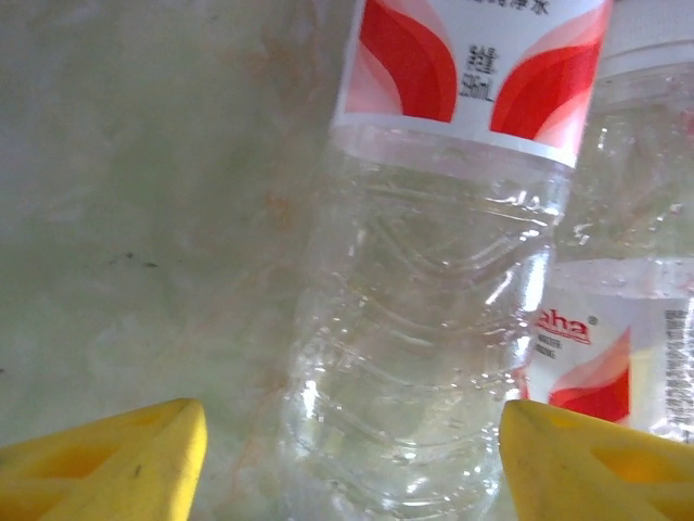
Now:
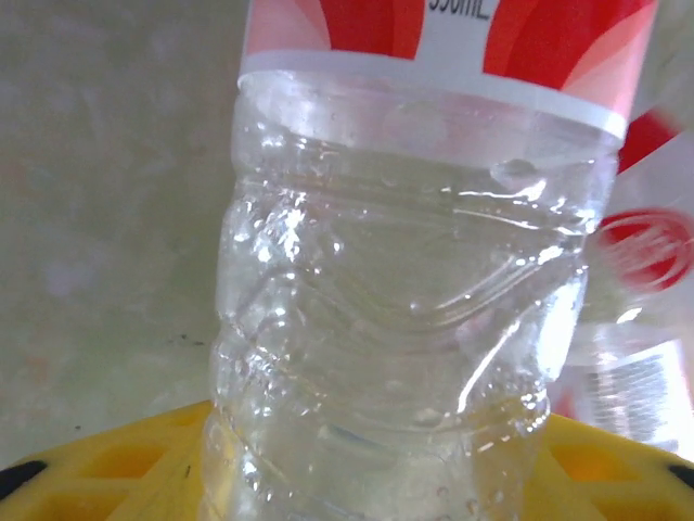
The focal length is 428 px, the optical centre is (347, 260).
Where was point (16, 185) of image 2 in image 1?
out of view
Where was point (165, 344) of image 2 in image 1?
[106, 265]
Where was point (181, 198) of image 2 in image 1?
[114, 62]
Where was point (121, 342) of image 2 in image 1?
[49, 262]
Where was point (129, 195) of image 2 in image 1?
[40, 58]
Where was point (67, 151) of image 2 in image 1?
out of view
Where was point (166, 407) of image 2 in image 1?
[113, 346]
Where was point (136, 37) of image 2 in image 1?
out of view
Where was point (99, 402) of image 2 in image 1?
[26, 339]
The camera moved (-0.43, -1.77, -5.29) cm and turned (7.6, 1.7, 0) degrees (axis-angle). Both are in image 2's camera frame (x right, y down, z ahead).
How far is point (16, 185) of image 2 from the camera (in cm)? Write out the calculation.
In image 1: out of view, so can't triangulate
Depth ≈ 19.4 cm
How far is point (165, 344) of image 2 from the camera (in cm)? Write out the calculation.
In image 1: (106, 265)
Lens distortion: small
With the camera's turn undone = (106, 265) rotated by (-7.6, -1.7, 0) degrees = (86, 323)
Shift in x = 86 - 165 = -79 px
Pixels from centre = 86 - 347 = -261 px
Depth = (focal length * move right - pixels from centre * move ahead) / shift = (428 * (-0.43) - (-261) * (-5.29)) / (-79) = (-184.04 - 1380.69) / (-79) = -1564.73 / (-79) = 19.8 cm
